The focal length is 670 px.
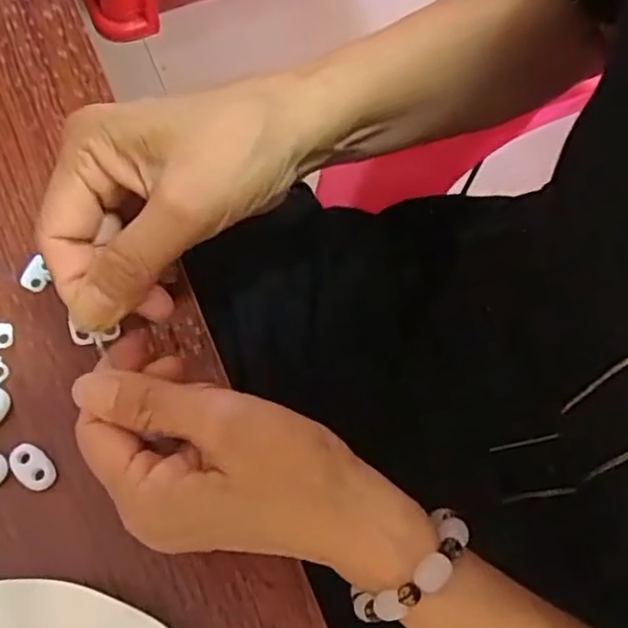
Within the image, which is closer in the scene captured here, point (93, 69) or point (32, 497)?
point (32, 497)

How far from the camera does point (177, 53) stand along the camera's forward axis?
1036mm

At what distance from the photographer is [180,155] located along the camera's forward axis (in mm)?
246

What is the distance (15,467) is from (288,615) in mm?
137

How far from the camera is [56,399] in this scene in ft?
0.998

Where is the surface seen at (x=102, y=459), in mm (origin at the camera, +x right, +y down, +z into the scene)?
(-77, 53, 237)

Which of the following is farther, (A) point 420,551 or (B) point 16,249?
(B) point 16,249

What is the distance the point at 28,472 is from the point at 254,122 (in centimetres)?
17.8

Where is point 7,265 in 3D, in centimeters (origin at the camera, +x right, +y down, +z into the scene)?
(-15.3, -2.4, 32.8)

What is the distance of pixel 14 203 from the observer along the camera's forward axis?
34.1 cm

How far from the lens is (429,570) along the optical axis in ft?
0.756

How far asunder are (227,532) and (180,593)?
70 mm

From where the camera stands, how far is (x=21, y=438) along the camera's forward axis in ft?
0.972

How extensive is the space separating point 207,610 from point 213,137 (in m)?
0.194

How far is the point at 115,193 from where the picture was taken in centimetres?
26.1

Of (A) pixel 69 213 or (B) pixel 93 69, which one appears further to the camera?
(B) pixel 93 69

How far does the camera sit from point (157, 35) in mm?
1018

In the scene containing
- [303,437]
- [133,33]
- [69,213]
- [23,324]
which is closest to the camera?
[303,437]

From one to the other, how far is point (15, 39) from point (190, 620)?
317mm

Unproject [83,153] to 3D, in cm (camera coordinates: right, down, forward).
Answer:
(-8.5, -5.9, 25.0)

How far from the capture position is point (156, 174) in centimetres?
25.3

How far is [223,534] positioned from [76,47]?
0.927 ft

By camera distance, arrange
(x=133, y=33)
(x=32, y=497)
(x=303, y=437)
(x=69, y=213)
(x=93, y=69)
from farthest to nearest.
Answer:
1. (x=133, y=33)
2. (x=93, y=69)
3. (x=32, y=497)
4. (x=69, y=213)
5. (x=303, y=437)
